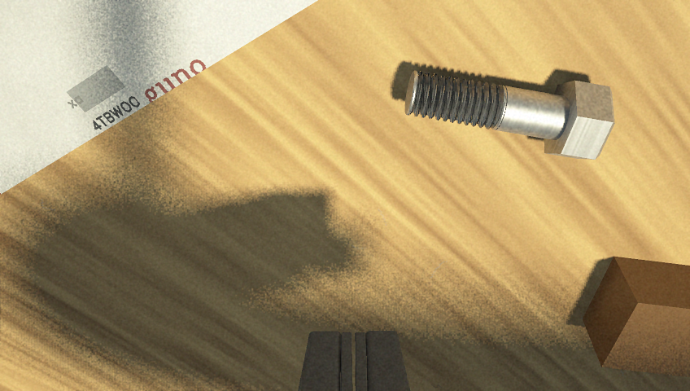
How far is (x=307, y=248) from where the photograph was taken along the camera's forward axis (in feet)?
0.636

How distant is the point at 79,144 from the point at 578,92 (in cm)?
14.1

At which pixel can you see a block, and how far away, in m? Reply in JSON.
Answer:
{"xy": [642, 317], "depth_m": 0.176}

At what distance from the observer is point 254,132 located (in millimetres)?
170

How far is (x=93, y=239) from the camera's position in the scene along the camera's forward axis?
0.642 ft

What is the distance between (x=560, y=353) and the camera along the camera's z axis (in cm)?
21.8

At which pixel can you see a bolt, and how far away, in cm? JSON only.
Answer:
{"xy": [521, 111], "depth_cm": 14.7}

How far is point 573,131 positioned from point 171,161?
0.114 metres

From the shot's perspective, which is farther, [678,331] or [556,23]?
[678,331]

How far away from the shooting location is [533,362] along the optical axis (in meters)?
0.221

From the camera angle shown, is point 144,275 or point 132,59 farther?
point 144,275

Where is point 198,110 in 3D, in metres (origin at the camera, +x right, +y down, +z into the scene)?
(-0.042, -0.024, 0.167)

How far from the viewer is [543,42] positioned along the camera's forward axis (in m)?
0.151

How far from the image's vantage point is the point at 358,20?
0.150 meters

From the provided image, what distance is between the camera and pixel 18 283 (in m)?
0.209

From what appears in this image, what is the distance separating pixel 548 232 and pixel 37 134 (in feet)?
0.524

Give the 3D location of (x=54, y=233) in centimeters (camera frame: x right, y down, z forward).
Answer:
(-9.7, 1.3, 19.5)

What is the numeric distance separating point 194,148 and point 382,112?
0.057 metres

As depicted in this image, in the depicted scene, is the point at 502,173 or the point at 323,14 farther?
the point at 502,173
